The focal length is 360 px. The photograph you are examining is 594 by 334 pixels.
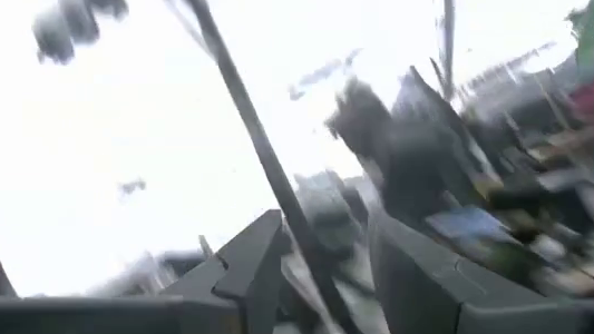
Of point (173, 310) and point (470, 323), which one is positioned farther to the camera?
point (470, 323)

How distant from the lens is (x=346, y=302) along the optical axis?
80.9 cm

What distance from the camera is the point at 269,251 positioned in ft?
0.260

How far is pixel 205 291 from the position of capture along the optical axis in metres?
0.060

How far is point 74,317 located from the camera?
1.38 inches

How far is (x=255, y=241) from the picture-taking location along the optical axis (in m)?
0.083

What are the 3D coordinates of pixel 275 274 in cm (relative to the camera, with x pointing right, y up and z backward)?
(-0.5, -2.6, -8.9)

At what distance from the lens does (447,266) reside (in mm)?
71

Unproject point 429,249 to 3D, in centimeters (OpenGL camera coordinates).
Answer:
(2.9, -1.8, -7.9)

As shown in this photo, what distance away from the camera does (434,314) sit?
6.7 cm

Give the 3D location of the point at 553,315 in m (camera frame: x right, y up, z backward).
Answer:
(0.029, -0.017, -0.041)

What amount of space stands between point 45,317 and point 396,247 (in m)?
0.068

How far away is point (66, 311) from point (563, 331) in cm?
5.2

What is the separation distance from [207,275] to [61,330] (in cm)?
3.2

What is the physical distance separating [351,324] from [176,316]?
84.1 centimetres

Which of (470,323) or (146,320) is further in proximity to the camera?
(470,323)

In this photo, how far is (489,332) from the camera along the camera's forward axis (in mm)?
52

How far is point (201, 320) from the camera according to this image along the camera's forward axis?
4.0 cm

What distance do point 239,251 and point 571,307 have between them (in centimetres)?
5.7

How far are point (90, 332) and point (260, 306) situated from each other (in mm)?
40
